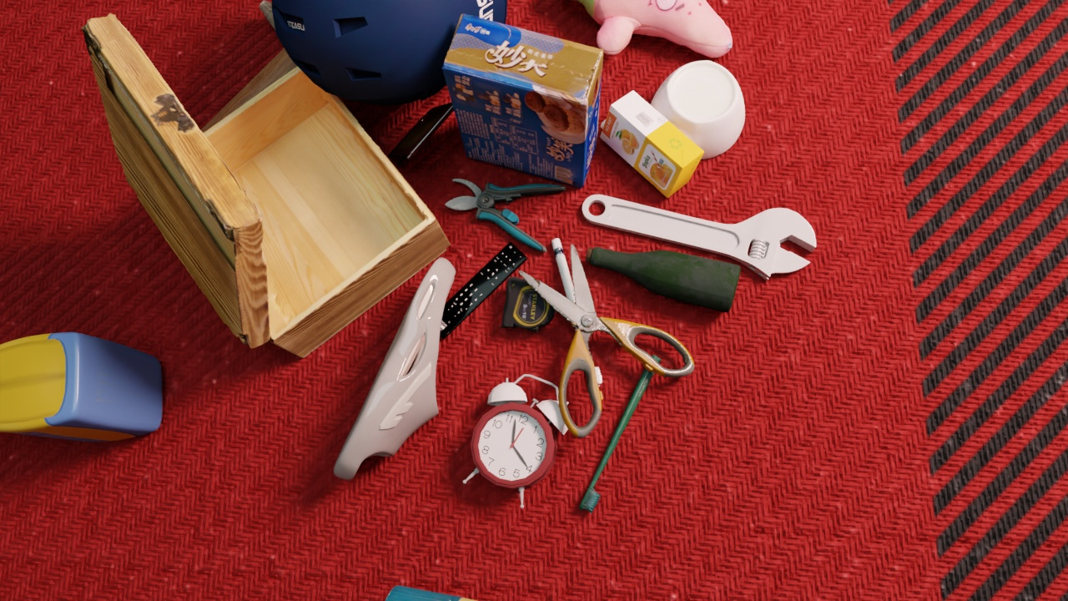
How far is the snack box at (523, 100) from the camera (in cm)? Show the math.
Edges: (443, 69), (600, 110)
Actual span across the view ≈ 18.3 cm
Apparent span = √((600 − 443)² + (110 − 69)²) = 162 px
Focal length ≈ 770 px
Distance = focal length × actual span / apparent span = 770 × 18.3 / 162 = 87.0 cm
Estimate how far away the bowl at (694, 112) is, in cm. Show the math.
Edges: (672, 71), (737, 139)
Actual span across the view ≈ 11.3 cm
Apparent span = √((737 − 672)² + (139 − 71)²) = 94 px
Distance = focal length × actual span / apparent span = 770 × 11.3 / 94 = 92.6 cm
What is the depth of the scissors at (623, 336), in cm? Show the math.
Edges: (519, 272), (601, 409)
Actual span across the view ≈ 17.7 cm
Apparent span = √((601 − 519)² + (409 − 272)²) = 160 px
Distance = focal length × actual span / apparent span = 770 × 17.7 / 160 = 85.2 cm
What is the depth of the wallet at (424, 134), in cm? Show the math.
Edges: (449, 103), (393, 163)
Actual span across the view ≈ 9.9 cm
Apparent span = √((449 − 393)² + (163 − 103)²) = 82 px
Distance = focal length × actual span / apparent span = 770 × 9.9 / 82 = 93.0 cm
